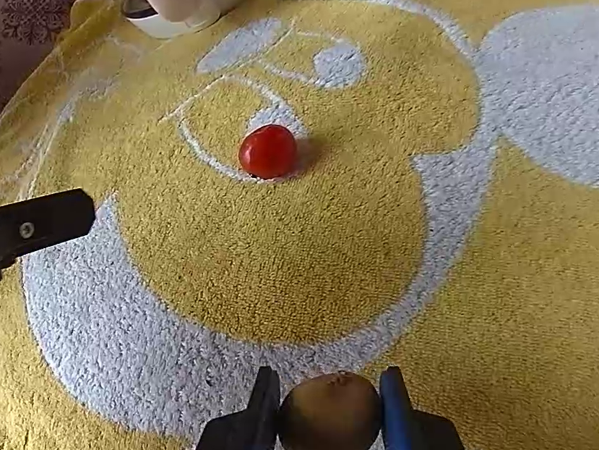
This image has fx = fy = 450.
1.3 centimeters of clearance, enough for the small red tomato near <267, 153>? No
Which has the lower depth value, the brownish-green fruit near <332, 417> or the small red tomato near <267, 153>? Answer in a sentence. When the brownish-green fruit near <332, 417> and the small red tomato near <267, 153> are compared by distance to the camera, the closer is the brownish-green fruit.
